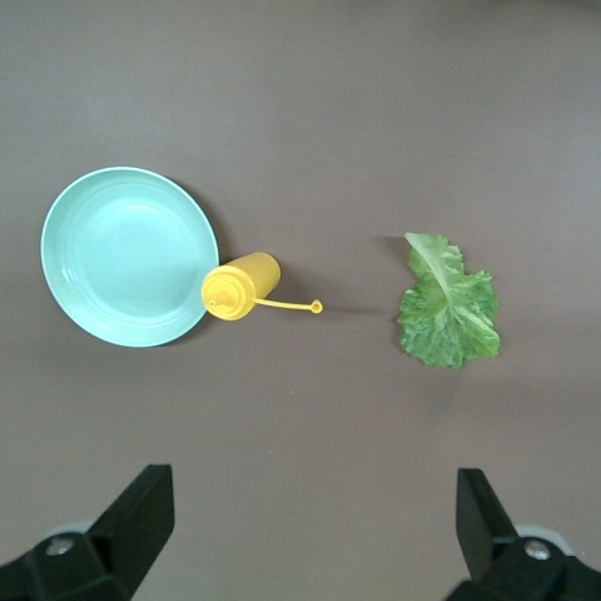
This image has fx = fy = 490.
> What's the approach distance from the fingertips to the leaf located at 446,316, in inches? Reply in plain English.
Along the gripper's pointing direction, the leaf located at 446,316 lies ahead of the fingertips by 14.8 in.
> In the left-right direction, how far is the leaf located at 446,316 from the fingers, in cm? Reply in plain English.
The lateral shift required before the jaws line up with the leaf located at 446,316 is 12.0 cm right.
